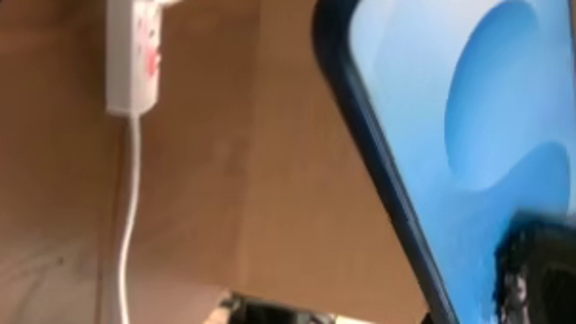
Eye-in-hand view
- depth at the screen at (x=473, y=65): 5 inches
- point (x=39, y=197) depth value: 19 inches
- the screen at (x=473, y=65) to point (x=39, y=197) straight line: 17 inches
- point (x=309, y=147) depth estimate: 39 inches
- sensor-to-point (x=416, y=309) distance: 39 inches
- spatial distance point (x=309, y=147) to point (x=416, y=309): 13 inches
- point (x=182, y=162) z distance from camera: 30 inches
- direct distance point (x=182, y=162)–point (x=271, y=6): 12 inches
